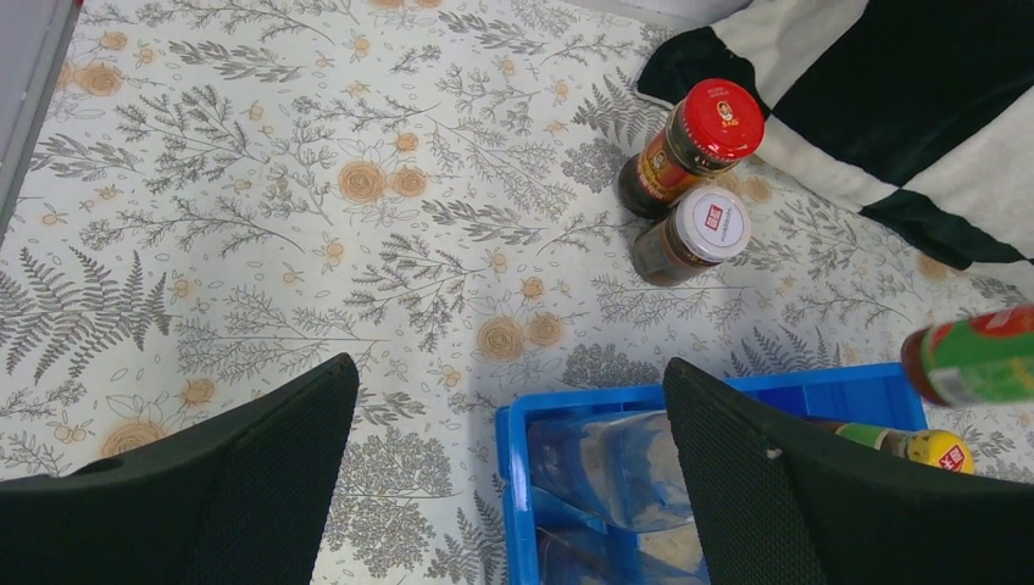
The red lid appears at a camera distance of 386 mm.
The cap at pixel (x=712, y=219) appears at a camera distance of 410 mm.
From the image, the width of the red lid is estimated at 65 mm.
